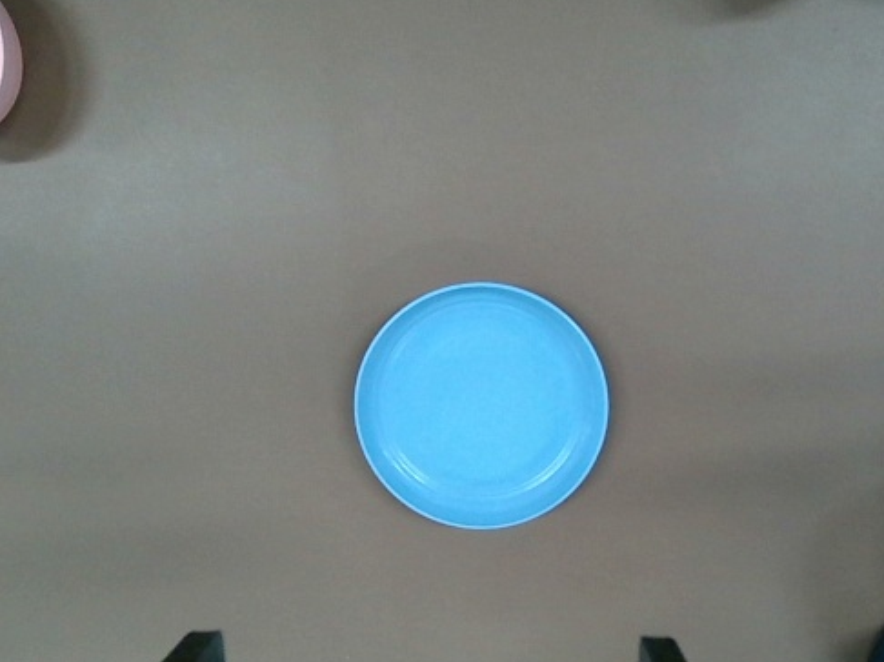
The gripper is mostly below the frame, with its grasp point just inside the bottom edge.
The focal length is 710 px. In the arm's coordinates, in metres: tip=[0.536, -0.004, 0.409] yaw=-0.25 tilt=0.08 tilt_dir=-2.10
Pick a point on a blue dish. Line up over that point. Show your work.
Blue dish: pixel (481, 408)
Going straight down, the gripper lands at: (477, 373)
Offset right in the picture: about 0.002 m
Offset up in the picture: about -0.028 m
Picture right, in the arm's axes = (cos(yaw), sin(yaw)) = (cos(-0.25), sin(-0.25)) = (0.969, -0.247)
Picture up, in the arm's axes = (-sin(yaw), cos(yaw)) = (0.247, 0.969)
Move = offset right * picture right + offset up * picture up = 0.002 * (0.969, -0.247) + (-0.028) * (0.247, 0.969) = (-0.005, -0.028) m
Goal = tip + move = (0.536, -0.004) + (-0.005, -0.028) = (0.531, -0.032) m
Distance to move = sqrt((-0.005)^2 + (-0.028)^2) = 0.028 m
Already lined up (within 0.02 m)? 0.028 >= 0.02, so no
